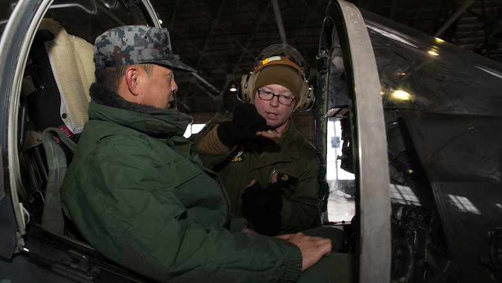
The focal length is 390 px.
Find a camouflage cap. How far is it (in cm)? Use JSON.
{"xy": [136, 48], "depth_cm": 101.8}
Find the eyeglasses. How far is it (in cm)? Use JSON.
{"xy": [271, 95], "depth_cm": 143.3}
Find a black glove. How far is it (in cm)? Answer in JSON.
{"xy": [242, 126], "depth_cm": 117.2}
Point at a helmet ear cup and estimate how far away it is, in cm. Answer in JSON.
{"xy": [246, 87], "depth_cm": 151.5}
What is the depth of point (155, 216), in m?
0.79
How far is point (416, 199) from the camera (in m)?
0.85
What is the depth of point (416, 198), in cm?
85.1
